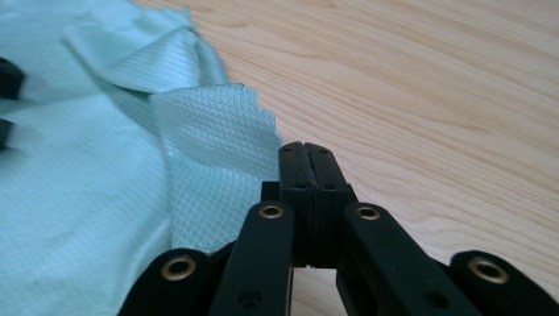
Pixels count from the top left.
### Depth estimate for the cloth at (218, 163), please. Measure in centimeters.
Its depth is about 12.5 centimeters.

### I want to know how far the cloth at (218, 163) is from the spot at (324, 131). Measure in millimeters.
About 70 millimeters, straight-line.

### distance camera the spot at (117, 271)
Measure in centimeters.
The camera is 12.4 centimeters from the spot at (117, 271).

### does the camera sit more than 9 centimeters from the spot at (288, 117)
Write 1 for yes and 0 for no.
1

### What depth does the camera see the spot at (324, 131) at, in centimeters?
The spot at (324, 131) sits about 16.7 centimeters away.

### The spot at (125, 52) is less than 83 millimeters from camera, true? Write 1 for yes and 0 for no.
0

